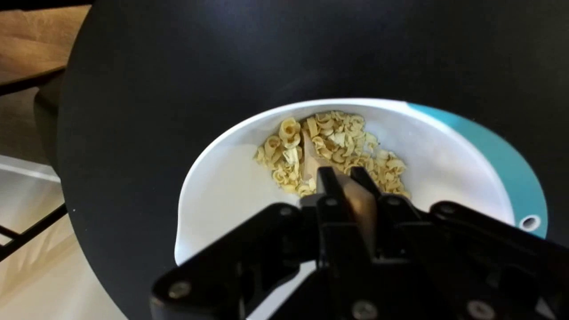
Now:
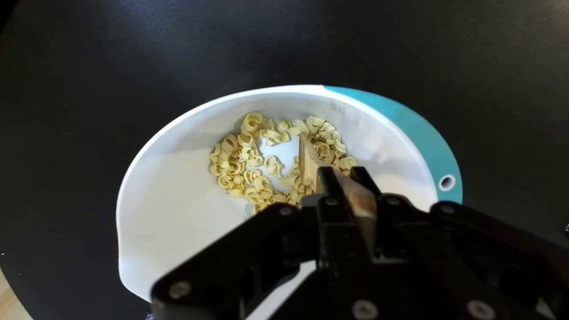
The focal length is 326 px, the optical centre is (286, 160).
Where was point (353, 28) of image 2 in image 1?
[441, 31]
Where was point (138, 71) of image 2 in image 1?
[210, 58]
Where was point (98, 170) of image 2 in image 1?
[162, 147]
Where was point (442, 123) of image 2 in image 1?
[527, 145]
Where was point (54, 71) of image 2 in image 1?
[133, 51]
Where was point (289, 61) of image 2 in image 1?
[363, 60]
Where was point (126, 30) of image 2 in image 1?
[203, 16]
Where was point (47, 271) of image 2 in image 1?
[109, 232]
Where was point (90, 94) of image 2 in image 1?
[163, 75]
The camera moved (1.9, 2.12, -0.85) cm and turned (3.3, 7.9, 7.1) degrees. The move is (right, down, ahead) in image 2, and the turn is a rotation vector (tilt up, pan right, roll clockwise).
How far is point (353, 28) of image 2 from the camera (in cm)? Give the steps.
Match in image 1: (441, 31)
Lens distortion: small
With the camera's turn undone = (441, 31) rotated by (-3.3, -7.9, -7.1) degrees = (372, 44)
Parallax in x = 372 - 353 = 19 px
Pixels from centre = 372 - 286 = 86 px
Depth = (focal length * move right - pixels from centre * move ahead) / parallax = (326 * 1.9 - 86 * (-0.85)) / 19 = (619.4 - (-73.1)) / 19 = 692.5 / 19 = 36.4 cm
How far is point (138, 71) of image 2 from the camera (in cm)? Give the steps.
Match in image 1: (210, 58)
Lens distortion: small
With the camera's turn undone = (210, 58) rotated by (-3.3, -7.9, -7.1) degrees = (151, 87)
Parallax in y = 87 - 71 = 16 px
Pixels from centre = 87 - 160 = -73 px
Depth = (focal length * move down - pixels from centre * move ahead) / parallax = (326 * 2.12 - (-73) * (-0.85)) / 16 = (691.12 - 62.05) / 16 = 629.07 / 16 = 39.3 cm
